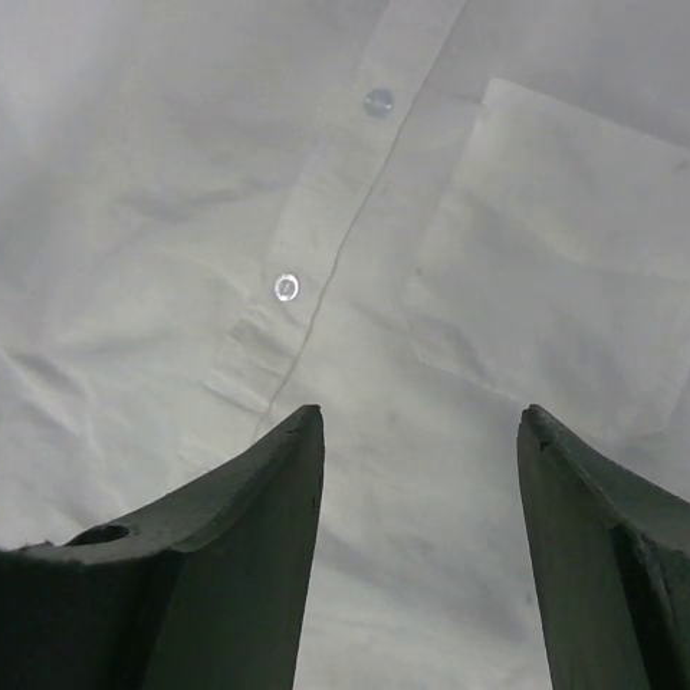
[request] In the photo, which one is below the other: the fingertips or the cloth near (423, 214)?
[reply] The fingertips
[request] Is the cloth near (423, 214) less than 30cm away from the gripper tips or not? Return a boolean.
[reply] True
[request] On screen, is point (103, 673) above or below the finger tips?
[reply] Below
